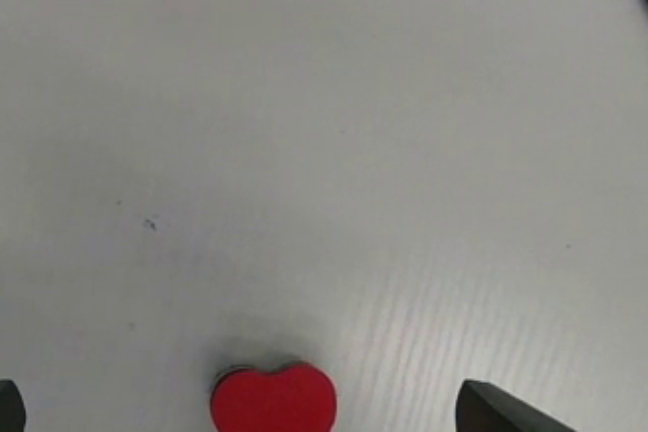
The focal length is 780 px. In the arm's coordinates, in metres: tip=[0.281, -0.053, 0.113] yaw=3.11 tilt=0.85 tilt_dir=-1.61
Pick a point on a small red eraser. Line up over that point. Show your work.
Small red eraser: at (274, 417)
Spot straight below the gripper: (239, 351)
Error right in the picture ≈ 0.011 m
Error up in the picture ≈ -0.019 m
Picture right, in the arm's axes = (cos(yaw), sin(yaw)) = (cos(3.11), sin(3.11)) = (-1.000, 0.032)
Picture up, in the arm's axes = (-sin(yaw), cos(yaw)) = (-0.032, -1.000)
Move = error right × picture right + error up × picture up = 0.011 × (-1.000, 0.032) + (-0.019) × (-0.032, -1.000) = (-0.010, 0.019) m
Target = tip + move = (0.281, -0.053) + (-0.010, 0.019) = (0.271, -0.034) m
Length of the move = √((-0.010)² + 0.019²) = 0.021 m
Lined up to begin with (within 0.02 m)? 0.021 ≥ 0.02, so no
